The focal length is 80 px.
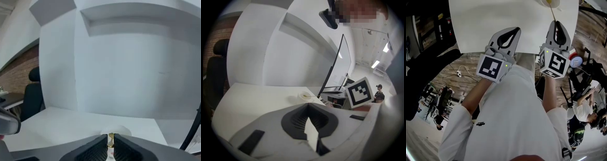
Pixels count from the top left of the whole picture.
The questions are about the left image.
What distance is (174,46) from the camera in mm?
422

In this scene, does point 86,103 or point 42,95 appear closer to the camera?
point 86,103

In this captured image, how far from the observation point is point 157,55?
18.80 inches

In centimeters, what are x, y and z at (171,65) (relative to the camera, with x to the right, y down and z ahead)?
(50.9, -13.0, 44.3)

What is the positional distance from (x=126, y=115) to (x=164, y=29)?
0.744 meters

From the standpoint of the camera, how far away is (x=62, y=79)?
53.1cm

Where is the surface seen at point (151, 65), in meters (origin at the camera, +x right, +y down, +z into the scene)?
(0.358, -0.121, 0.497)

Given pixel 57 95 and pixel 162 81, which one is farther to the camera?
pixel 57 95

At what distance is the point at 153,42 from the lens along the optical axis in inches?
18.81

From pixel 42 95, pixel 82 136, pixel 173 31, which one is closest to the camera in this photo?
pixel 82 136

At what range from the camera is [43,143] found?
0.785ft

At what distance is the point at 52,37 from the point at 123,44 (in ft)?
1.727

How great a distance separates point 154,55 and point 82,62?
1.695 feet

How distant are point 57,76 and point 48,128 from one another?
1.144ft

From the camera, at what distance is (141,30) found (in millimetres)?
498

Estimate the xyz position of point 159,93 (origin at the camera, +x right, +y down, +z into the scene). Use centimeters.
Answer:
(44.3, 8.6, 48.6)

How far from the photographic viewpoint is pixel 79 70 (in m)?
0.537

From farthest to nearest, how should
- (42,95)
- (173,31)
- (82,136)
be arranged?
1. (42,95)
2. (173,31)
3. (82,136)

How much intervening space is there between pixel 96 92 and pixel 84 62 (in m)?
0.261

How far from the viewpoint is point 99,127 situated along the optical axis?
0.342 metres

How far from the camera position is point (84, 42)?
0.569m

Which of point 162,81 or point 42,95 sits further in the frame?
point 42,95

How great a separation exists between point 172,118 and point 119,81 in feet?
1.866
